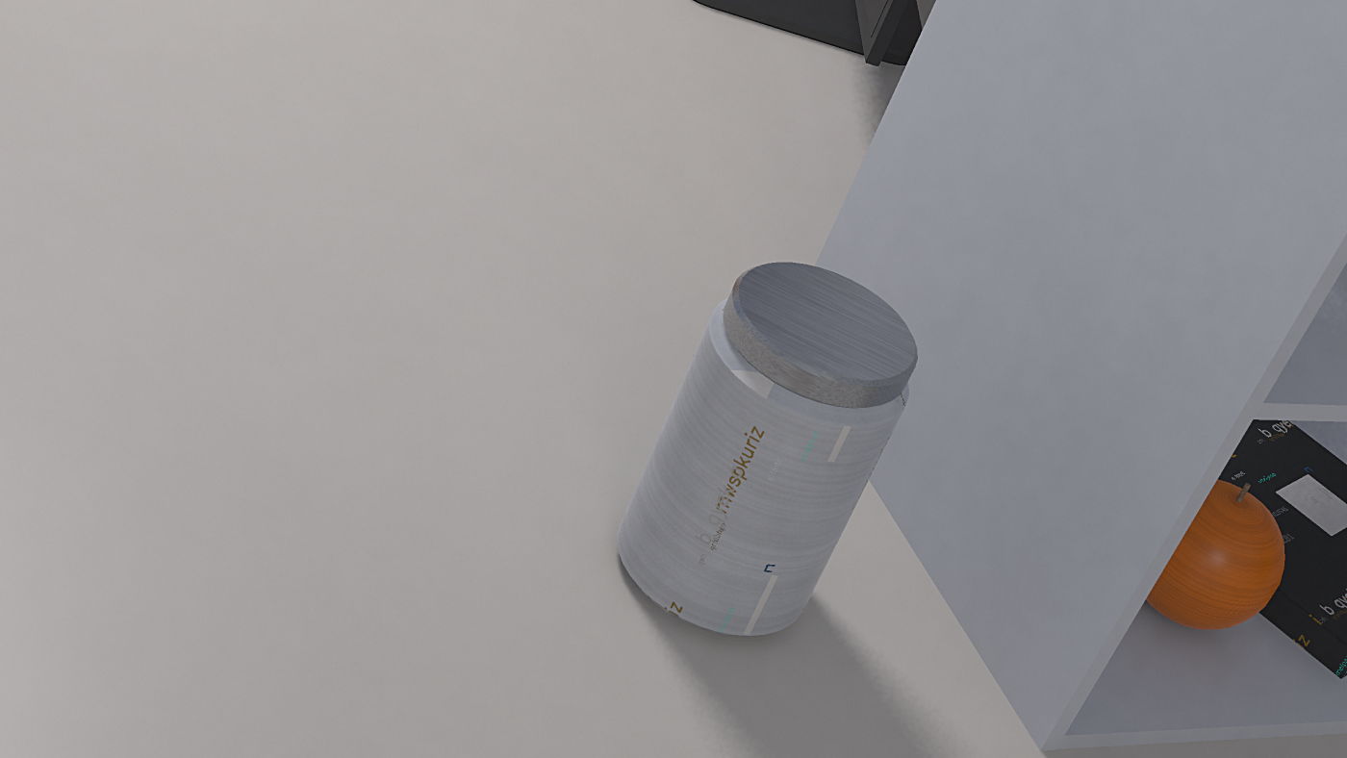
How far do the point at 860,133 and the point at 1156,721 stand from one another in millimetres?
493

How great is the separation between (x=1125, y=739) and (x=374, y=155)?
484 millimetres

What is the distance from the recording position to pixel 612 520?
115.8 cm

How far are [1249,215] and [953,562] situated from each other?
24.3cm

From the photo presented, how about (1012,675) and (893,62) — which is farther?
(893,62)

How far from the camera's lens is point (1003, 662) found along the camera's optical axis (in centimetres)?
115.7

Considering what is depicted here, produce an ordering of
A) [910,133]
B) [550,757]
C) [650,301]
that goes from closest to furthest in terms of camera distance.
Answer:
[550,757] → [910,133] → [650,301]

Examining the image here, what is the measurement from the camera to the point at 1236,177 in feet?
3.390

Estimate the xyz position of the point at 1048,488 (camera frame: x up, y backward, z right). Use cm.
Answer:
(-4.8, -113.3, 16.4)

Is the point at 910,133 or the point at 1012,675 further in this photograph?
the point at 910,133

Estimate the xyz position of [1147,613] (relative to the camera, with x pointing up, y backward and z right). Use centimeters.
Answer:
(-11.1, -123.0, 22.5)

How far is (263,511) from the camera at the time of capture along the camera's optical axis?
108.1cm

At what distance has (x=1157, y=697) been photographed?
3.867 ft

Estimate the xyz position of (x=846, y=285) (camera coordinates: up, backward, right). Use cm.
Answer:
(4.0, -110.0, 7.3)

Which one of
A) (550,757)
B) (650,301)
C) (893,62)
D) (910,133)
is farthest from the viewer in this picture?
(893,62)

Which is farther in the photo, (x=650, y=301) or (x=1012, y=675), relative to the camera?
(x=650, y=301)

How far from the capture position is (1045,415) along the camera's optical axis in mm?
1136

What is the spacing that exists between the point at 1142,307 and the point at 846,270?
0.225 meters

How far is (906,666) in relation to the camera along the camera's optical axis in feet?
3.766

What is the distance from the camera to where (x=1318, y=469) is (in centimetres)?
135.8

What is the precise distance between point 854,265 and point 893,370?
0.217 meters

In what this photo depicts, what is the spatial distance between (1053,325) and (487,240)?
12.41 inches

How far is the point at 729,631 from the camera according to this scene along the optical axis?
1112mm
